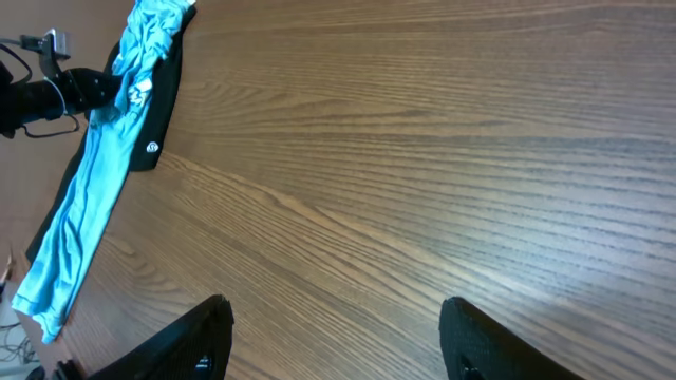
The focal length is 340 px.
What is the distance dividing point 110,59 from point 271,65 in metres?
0.492

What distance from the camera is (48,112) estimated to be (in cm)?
54.3

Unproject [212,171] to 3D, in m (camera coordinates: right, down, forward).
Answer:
(-0.167, -0.023, 0.468)

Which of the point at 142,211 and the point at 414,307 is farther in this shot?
the point at 142,211

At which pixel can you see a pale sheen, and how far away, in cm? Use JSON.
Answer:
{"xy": [571, 316], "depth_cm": 22.6}

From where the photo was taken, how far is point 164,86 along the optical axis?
588 mm

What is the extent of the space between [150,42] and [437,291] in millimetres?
631

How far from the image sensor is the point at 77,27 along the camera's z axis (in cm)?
76.5

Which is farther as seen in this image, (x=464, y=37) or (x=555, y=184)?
(x=464, y=37)

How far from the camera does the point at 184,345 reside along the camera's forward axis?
0.222ft

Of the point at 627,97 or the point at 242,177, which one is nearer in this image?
the point at 627,97

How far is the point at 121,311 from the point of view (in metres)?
0.503

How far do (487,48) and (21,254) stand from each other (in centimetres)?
99.4

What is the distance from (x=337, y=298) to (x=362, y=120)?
179 mm

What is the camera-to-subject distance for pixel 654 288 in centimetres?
20.9

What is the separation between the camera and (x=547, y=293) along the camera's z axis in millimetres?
236

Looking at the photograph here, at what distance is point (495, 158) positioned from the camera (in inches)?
10.90

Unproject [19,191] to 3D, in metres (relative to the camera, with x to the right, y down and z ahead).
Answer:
(-0.809, 0.008, 0.870)
